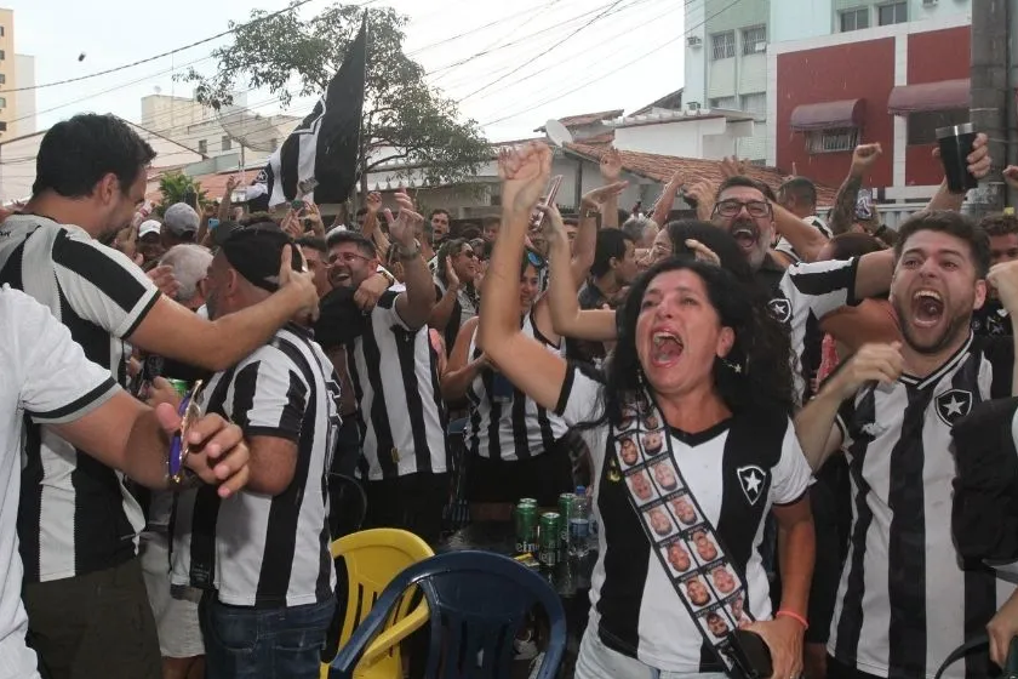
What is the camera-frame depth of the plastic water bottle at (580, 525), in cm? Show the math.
Edge pixels: (576, 487), (580, 556)
Real span parallel to the image plane: about 28.7 cm
Apparent span = sqrt((580 - 576)^2 + (556 - 487)^2) = 69 px
Focal length: about 1050 px
Depth = focal length * real span / apparent span = 1050 * 28.7 / 69 = 436.7 cm
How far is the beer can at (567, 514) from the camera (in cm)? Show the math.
Edge pixels: (571, 492), (566, 542)
Real span parallel to the image plane: about 21.3 cm
Apparent span = sqrt((571 - 566)^2 + (542 - 492)^2) = 50 px
Depth = focal length * real span / apparent span = 1050 * 21.3 / 50 = 447.3 cm
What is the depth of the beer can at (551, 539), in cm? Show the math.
Edge pixels: (551, 511), (548, 567)
Real span parallel to the image plane: about 22.6 cm
Apparent span = sqrt((551 - 548)^2 + (567 - 511)^2) = 56 px
Depth = focal length * real span / apparent span = 1050 * 22.6 / 56 = 423.8 cm
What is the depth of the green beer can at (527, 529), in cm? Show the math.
Edge pixels: (526, 498), (526, 553)
Real span parallel to the image plane: about 22.8 cm
Apparent span = 553 - 498 = 55 px
Depth = focal length * real span / apparent span = 1050 * 22.8 / 55 = 435.3 cm
